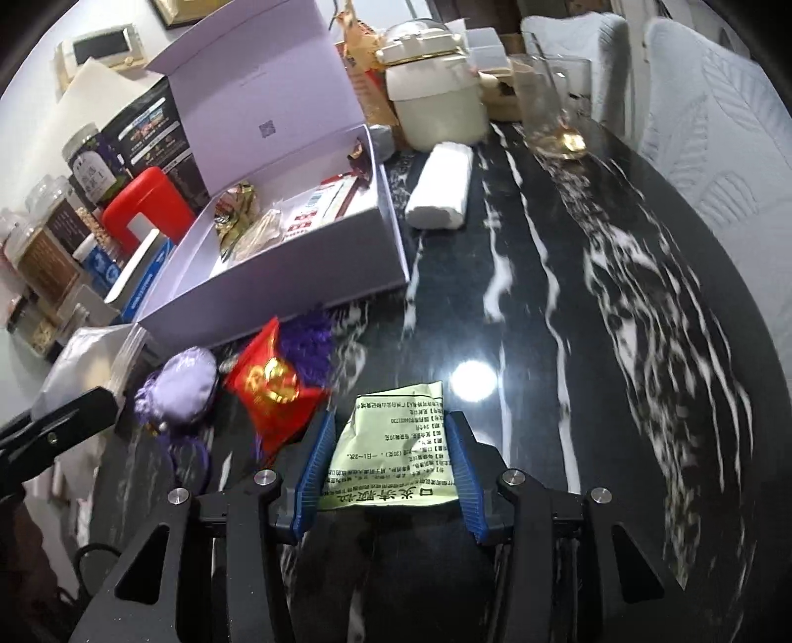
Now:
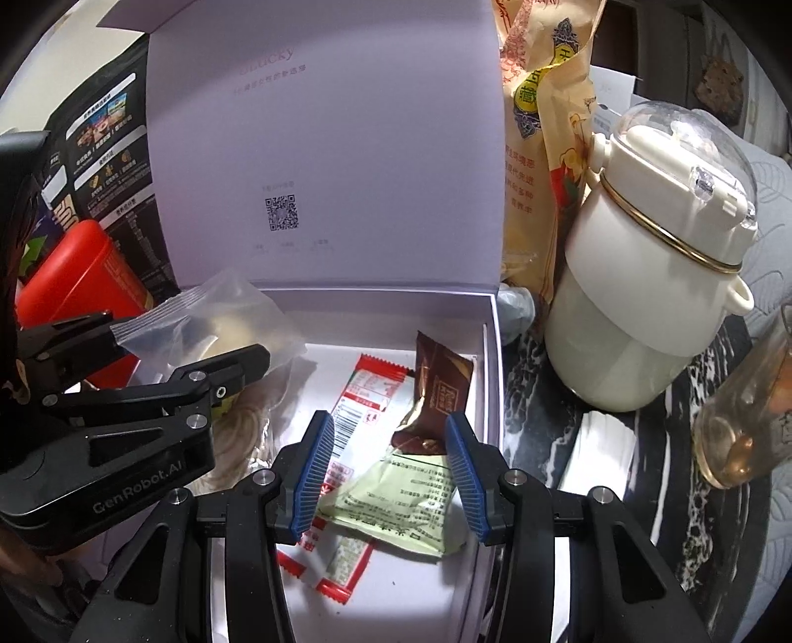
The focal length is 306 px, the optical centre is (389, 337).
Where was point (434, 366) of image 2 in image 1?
[351, 161]
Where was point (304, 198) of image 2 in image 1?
[277, 121]
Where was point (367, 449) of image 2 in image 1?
[328, 198]
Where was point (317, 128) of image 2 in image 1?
[276, 93]
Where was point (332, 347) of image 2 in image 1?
[304, 190]
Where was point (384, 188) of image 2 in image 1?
[308, 104]
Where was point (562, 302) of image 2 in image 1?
[399, 117]
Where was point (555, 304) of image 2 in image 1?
[400, 122]
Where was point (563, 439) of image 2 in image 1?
hidden
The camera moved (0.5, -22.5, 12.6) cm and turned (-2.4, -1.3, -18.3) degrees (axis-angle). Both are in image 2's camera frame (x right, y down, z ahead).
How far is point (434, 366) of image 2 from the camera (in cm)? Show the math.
Match in image 1: (351, 161)
Lens distortion: too large to triangulate
Depth by eye ≈ 16.2 cm
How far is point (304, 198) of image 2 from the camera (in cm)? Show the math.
Match in image 1: (277, 121)
Lens distortion: too large to triangulate
Depth by eye ≈ 13.8 cm
